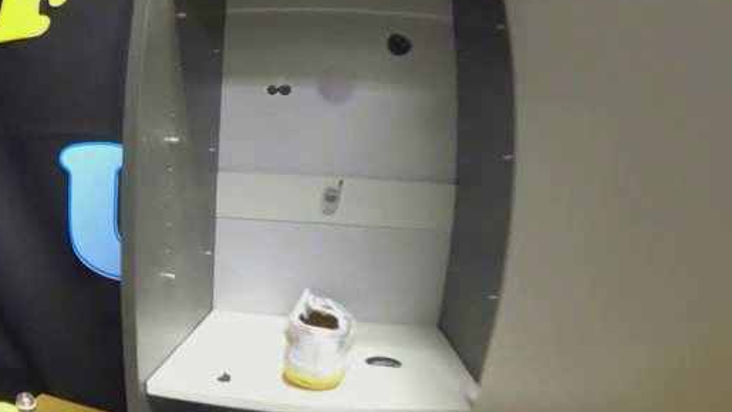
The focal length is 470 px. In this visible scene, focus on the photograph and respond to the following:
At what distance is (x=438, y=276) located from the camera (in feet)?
2.420

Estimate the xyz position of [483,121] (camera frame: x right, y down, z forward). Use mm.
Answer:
(161, -128, 603)

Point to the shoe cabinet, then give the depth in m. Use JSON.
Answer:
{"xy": [317, 178], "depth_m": 0.711}

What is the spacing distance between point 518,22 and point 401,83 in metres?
0.277

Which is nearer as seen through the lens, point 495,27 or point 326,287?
point 495,27

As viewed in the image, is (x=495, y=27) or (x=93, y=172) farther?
(x=93, y=172)

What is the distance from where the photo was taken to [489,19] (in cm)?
55.1

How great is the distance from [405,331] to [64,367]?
0.708m

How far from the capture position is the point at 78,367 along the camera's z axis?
0.775m

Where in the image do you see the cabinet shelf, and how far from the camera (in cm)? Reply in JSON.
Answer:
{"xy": [232, 374], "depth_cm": 46.7}

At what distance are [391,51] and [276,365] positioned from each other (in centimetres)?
55.2

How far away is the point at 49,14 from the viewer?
0.736 m

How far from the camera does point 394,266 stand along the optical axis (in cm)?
73.0

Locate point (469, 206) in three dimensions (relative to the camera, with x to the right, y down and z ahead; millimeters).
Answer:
(147, 0, 645)

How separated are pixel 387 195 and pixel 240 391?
0.407m

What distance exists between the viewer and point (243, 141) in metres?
0.698

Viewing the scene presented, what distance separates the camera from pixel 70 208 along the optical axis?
76.5cm

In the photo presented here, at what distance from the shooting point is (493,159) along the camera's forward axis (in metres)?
0.562
